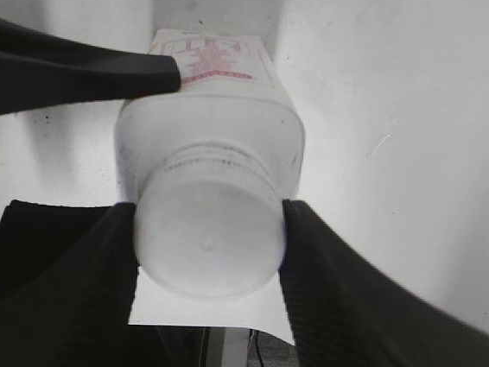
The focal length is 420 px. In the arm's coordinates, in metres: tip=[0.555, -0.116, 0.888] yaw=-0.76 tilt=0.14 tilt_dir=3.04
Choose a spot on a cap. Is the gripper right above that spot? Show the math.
Cap: pixel (208, 242)
Going straight down, the gripper lands at: (210, 233)
Offset right in the picture ≈ 0.001 m
Offset up in the picture ≈ 0.012 m (as if seen from straight overhead; perspective puts the point's pixel below the landing spot)
Picture right, in the arm's axes = (cos(yaw), sin(yaw)) = (cos(-0.76), sin(-0.76)) = (0.725, -0.689)
Picture up, in the arm's axes = (-sin(yaw), cos(yaw)) = (0.689, 0.725)
Move = offset right * picture right + offset up * picture up = 0.001 * (0.725, -0.689) + 0.012 * (0.689, 0.725) = (0.009, 0.008) m
Goal = tip + move = (0.555, -0.116) + (0.009, 0.008) = (0.564, -0.108) m
Length of the move = sqrt(0.009^2 + 0.008^2) = 0.012 m
Lined up (within 0.02 m)? 0.012 < 0.02, so yes
